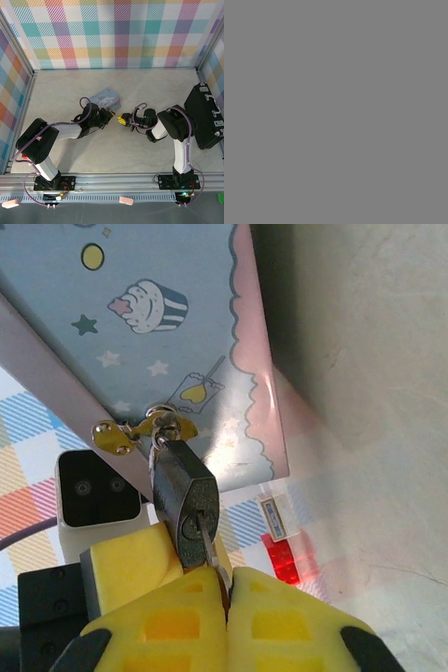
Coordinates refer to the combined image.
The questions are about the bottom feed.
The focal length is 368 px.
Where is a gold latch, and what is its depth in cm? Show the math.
Location: (141, 431)
Opposite edges: (93, 441), (188, 420)
Apparent size = sqrt((188 - 93)^2 + (441 - 420)^2) = 97 px
Physical size: about 3.8 cm
Distance = focal length * physical size / apparent size = 368 * 3.8 / 97 = 14.4 cm
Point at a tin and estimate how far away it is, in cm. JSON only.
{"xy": [157, 327], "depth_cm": 11.3}
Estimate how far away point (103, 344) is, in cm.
11.3
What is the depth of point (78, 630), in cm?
16.0
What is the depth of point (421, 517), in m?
0.111
